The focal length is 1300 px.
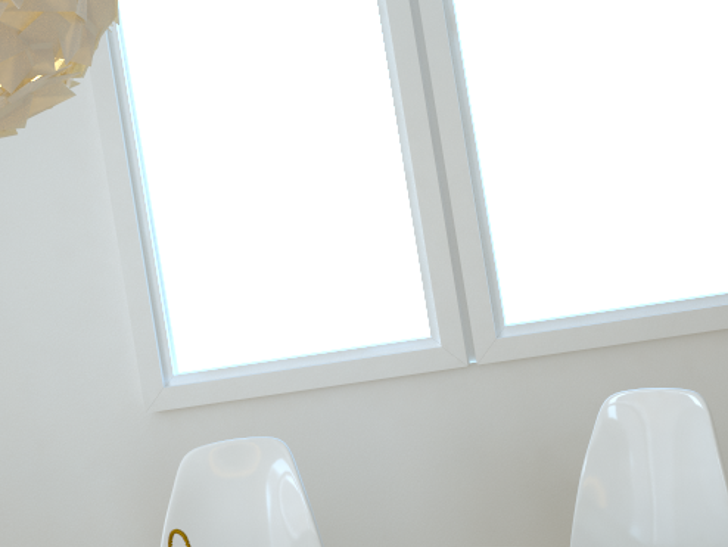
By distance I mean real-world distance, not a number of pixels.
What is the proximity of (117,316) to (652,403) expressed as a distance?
168 centimetres

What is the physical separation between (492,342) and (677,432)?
887 millimetres

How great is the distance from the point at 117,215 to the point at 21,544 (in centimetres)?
101

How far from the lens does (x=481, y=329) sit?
3589mm

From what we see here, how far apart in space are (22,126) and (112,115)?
5.51 ft

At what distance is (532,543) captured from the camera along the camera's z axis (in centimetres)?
367

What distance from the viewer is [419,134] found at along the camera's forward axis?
3.57 meters

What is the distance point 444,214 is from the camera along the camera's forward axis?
11.8ft

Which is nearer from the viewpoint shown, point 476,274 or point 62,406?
point 476,274

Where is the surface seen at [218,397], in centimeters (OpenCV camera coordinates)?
(-40, 34, 375)

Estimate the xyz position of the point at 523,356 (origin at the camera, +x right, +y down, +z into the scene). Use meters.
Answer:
(0.44, 0.23, 3.58)

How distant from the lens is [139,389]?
3.84m

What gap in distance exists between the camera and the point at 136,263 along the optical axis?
3.75m

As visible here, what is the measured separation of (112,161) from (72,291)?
1.32ft

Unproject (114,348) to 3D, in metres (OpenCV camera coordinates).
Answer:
(-0.71, 0.21, 3.84)

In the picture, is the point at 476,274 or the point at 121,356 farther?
the point at 121,356

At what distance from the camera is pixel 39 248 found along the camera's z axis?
3.85 m

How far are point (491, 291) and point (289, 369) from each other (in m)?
0.61

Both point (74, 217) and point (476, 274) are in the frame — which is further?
point (74, 217)

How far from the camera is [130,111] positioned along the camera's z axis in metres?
3.73

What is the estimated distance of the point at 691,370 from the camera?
354 centimetres
